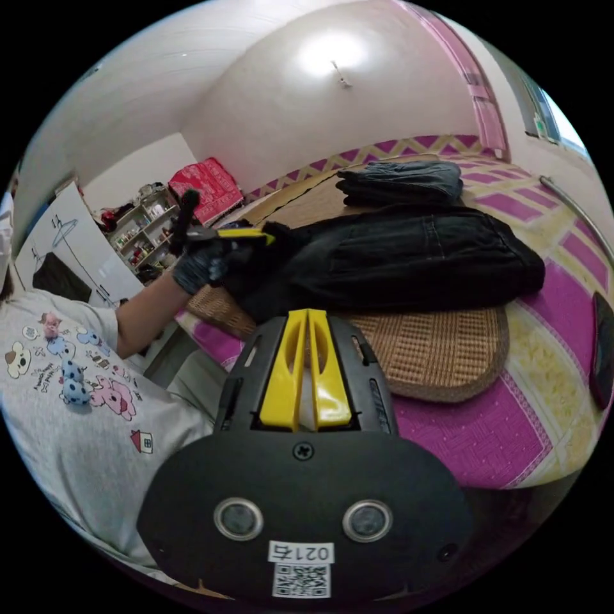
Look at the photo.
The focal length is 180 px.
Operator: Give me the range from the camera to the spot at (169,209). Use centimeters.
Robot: 224.0 centimeters
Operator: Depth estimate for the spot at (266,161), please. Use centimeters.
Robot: 211.4 centimeters
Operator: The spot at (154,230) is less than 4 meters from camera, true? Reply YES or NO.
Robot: YES
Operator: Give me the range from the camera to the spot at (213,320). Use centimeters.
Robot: 44.7 centimeters
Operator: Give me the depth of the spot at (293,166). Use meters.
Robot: 2.046 meters
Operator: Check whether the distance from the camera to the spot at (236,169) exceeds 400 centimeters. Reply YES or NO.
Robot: NO
